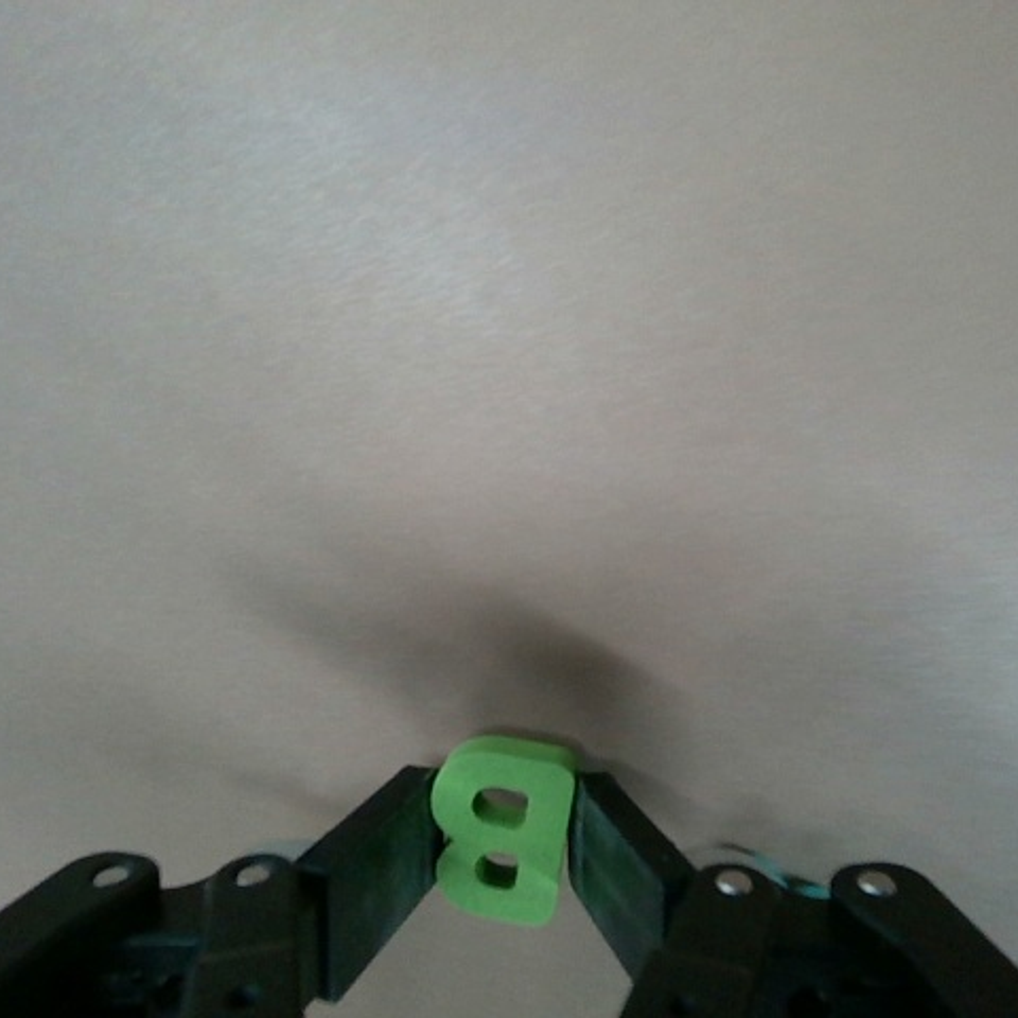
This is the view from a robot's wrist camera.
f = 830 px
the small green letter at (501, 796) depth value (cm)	14.7
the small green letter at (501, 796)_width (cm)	2.3
